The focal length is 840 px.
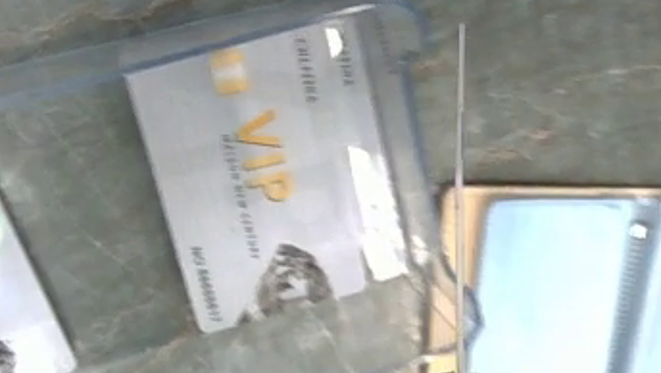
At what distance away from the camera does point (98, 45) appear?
0.812 feet

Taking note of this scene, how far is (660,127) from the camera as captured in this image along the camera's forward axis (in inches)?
11.58

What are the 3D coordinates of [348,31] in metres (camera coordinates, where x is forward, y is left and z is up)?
(0.262, -0.007, 0.046)

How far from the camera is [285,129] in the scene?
0.26m

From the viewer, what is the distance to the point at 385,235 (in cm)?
28.0

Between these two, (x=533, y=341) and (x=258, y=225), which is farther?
(x=533, y=341)

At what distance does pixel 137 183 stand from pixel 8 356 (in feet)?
0.21

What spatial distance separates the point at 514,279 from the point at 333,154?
0.08 meters

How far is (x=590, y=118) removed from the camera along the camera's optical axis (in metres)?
0.29

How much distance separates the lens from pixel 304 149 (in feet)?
0.88

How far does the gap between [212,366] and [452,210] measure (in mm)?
94

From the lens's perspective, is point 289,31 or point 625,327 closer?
point 289,31

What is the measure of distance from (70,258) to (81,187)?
22 millimetres

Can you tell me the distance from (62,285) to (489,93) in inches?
5.70

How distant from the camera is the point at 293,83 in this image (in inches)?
10.31

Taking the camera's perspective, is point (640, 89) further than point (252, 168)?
Yes

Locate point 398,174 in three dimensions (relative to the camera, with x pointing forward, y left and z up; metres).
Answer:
(0.276, -0.023, 0.004)

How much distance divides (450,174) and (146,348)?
4.44 inches

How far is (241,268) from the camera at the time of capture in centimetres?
27.2

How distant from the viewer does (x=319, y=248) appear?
27.6 cm

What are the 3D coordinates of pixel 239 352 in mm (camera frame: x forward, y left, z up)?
(278, 29, -55)
